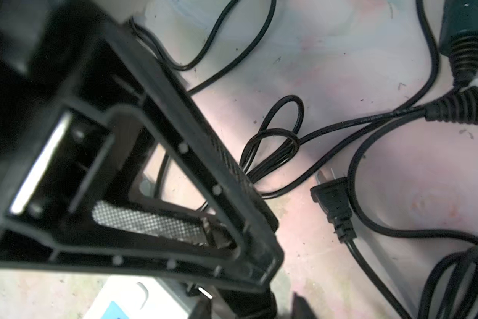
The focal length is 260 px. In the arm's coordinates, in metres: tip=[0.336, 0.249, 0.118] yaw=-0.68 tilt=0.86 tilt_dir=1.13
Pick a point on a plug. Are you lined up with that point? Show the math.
Plug: pixel (330, 193)
Where the gripper would land, going straight down: (281, 287)
Error right in the image ≈ 0.041 m
Error up in the image ≈ 0.059 m
Image right, in the arm's axes = (cos(yaw), sin(yaw)) = (cos(-0.68), sin(-0.68)) = (0.778, -0.629)
Image up, in the arm's axes = (-sin(yaw), cos(yaw)) = (0.629, 0.778)
Move = error right × image right + error up × image up = 0.041 × (0.778, -0.629) + 0.059 × (0.629, 0.778) = (0.069, 0.020) m
Target = tip + move = (0.336, 0.249) + (0.069, 0.020) = (0.405, 0.269) m
Length of the move = √(0.069² + 0.020²) = 0.072 m
Lined up (within 0.02 m)? 0.072 ≥ 0.02, so no
